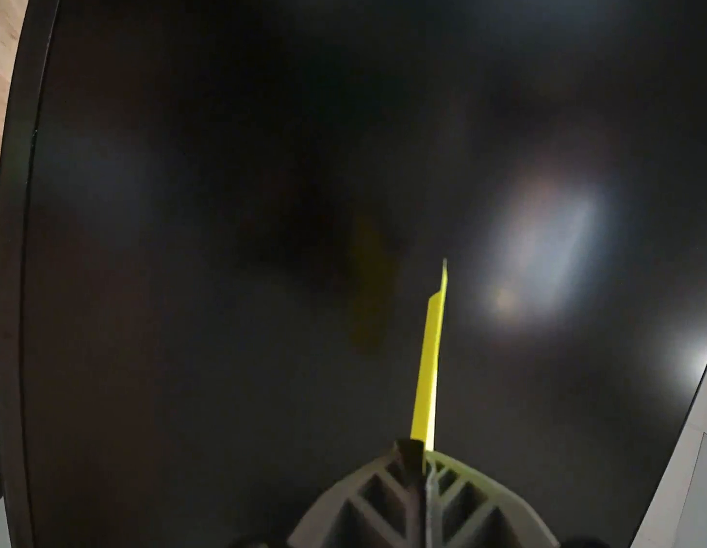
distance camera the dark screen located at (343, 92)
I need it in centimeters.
I'd say 19.5 cm.
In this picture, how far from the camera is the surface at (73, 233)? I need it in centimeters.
Roughly 19.2 cm from the viewpoint.
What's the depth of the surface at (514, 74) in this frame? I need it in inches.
That's 7.8 in.
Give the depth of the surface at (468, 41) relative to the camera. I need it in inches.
About 7.7 in from the camera.
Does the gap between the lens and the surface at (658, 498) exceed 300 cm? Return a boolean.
false
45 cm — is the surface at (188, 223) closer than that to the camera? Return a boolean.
true
